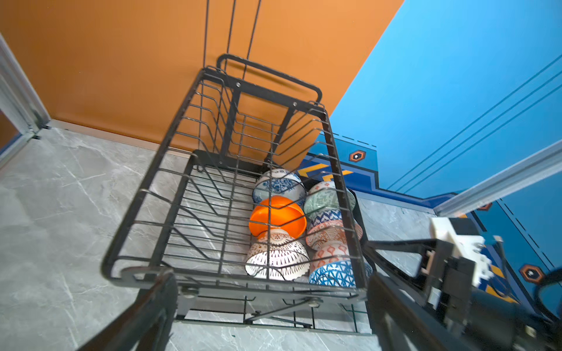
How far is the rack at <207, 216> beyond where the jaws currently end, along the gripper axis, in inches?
10.9 inches
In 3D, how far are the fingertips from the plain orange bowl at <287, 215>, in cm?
28.9 centimeters
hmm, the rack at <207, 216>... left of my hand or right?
left
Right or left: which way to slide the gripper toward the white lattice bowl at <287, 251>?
right
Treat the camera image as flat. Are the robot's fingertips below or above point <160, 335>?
above
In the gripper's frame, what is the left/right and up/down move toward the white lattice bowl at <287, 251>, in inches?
1.0 inches to the right / 6.2 inches down
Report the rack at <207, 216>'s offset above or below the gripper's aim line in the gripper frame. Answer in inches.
7.1 inches down
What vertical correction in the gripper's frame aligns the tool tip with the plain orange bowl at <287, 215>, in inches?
6.0 inches down
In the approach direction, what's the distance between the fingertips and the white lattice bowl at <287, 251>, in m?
0.164 meters
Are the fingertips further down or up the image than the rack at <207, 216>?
down
